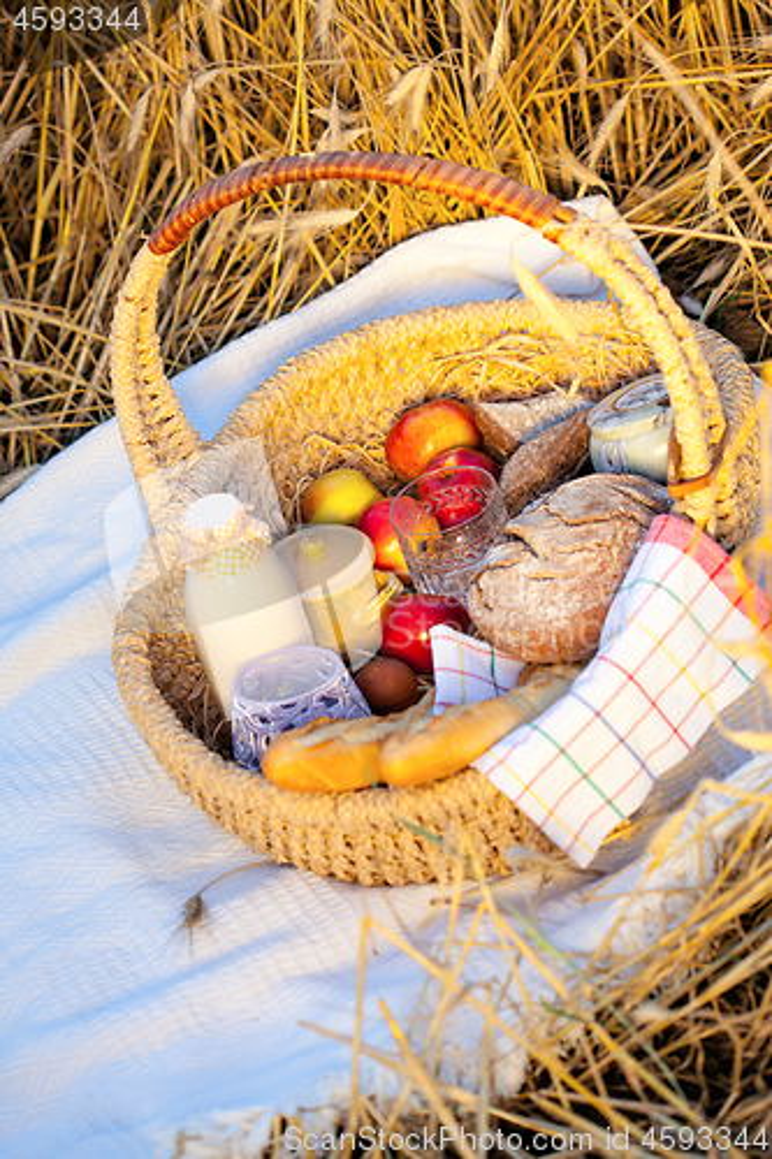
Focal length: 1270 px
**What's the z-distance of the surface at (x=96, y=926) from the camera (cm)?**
95.2 cm

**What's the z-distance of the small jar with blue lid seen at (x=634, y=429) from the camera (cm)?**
105.8 cm

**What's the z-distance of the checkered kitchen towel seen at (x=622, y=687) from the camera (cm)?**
87.3 cm

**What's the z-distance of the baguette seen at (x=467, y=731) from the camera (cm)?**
85.9 cm

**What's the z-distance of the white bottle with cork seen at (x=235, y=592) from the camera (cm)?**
101.9 cm

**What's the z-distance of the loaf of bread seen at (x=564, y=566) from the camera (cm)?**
96.4 cm

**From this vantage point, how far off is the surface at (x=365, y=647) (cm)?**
110.8 cm

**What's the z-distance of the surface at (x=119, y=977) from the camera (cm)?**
91.5 cm

